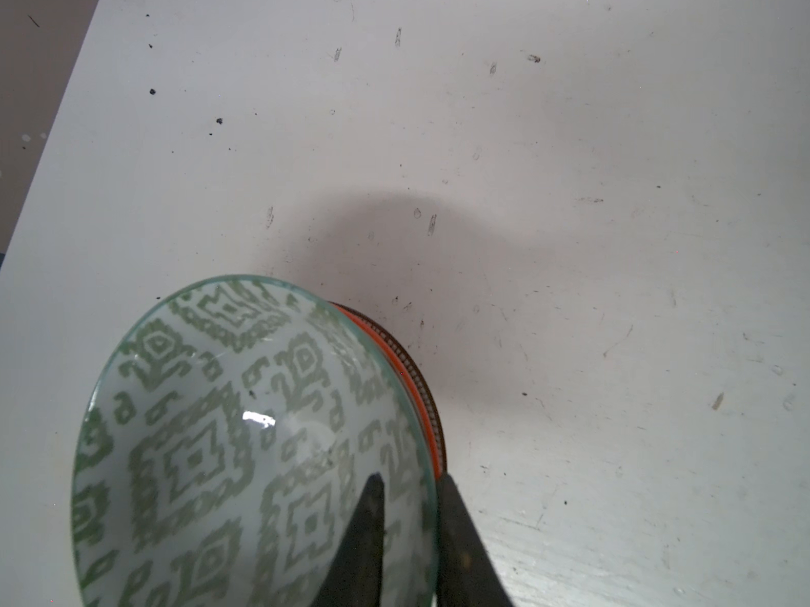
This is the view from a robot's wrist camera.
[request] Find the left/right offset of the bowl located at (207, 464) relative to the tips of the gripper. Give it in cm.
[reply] 7.3 centimetres left.
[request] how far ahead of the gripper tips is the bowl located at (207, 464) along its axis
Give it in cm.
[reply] 2.4 centimetres.
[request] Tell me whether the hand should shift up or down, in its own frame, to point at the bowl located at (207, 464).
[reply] Down.
